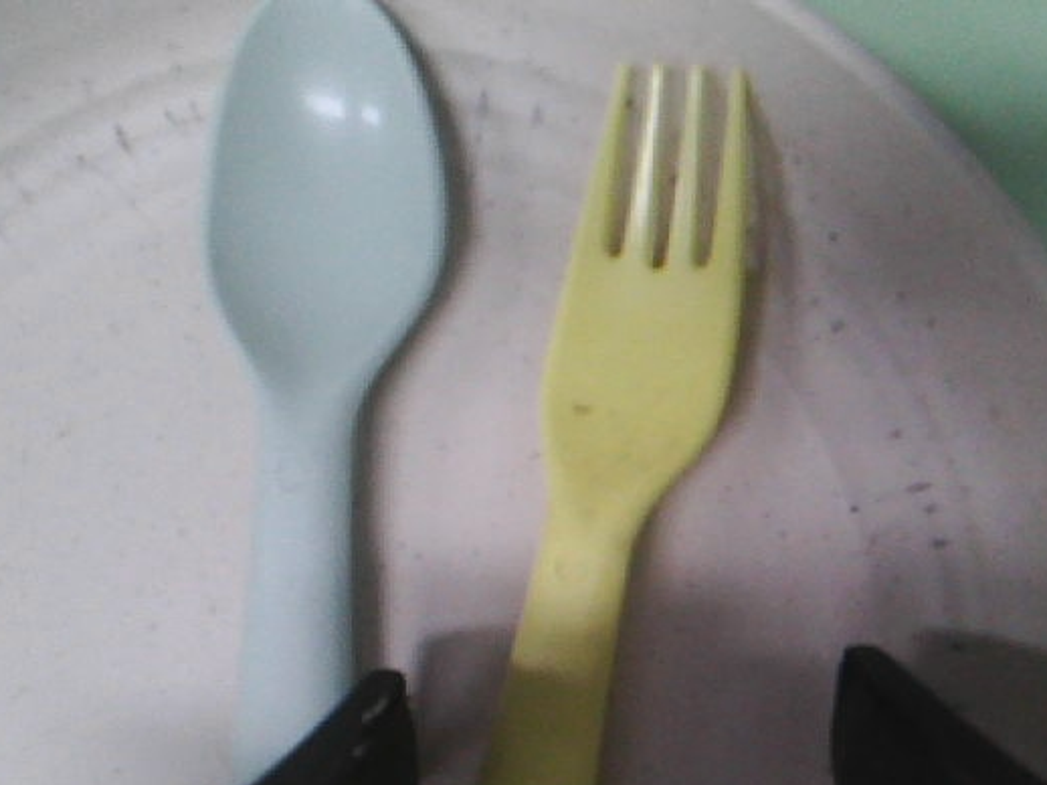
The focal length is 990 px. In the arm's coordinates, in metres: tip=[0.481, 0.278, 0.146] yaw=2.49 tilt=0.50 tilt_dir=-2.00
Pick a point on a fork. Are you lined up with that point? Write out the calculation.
Fork: at (649, 312)
Going straight down, the gripper lands at: (651, 719)
Error right in the picture: about 0.003 m
Error up in the picture: about 0.052 m
Picture right, in the arm's axes = (cos(yaw), sin(yaw)) = (cos(2.49), sin(2.49)) = (-0.795, 0.606)
Picture up, in the arm's axes = (-sin(yaw), cos(yaw)) = (-0.606, -0.795)
Move = error right * picture right + error up * picture up = 0.003 * (-0.795, 0.606) + 0.052 * (-0.606, -0.795) = (-0.034, -0.040) m
Target = tip + move = (0.481, 0.278) + (-0.034, -0.040) = (0.447, 0.238) m
Distance to move = sqrt((-0.034)^2 + (-0.040)^2) = 0.052 m
Lined up (within 0.02 m)? 0.052 >= 0.02, so no
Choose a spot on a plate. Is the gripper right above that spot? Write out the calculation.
Plate: at (918, 484)
Going straight down, the gripper lands at: (651, 719)
Error right in the picture: about 0.036 m
Error up in the picture: about 0.030 m
Picture right, in the arm's axes = (cos(yaw), sin(yaw)) = (cos(2.49), sin(2.49)) = (-0.795, 0.606)
Picture up, in the arm's axes = (-sin(yaw), cos(yaw)) = (-0.606, -0.795)
Move = error right * picture right + error up * picture up = 0.036 * (-0.795, 0.606) + 0.030 * (-0.606, -0.795) = (-0.047, -0.002) m
Target = tip + move = (0.481, 0.278) + (-0.047, -0.002) = (0.434, 0.276) m
Distance to move = sqrt((-0.047)^2 + (-0.002)^2) = 0.047 m
Lined up (within 0.02 m)? 0.047 >= 0.02, so no
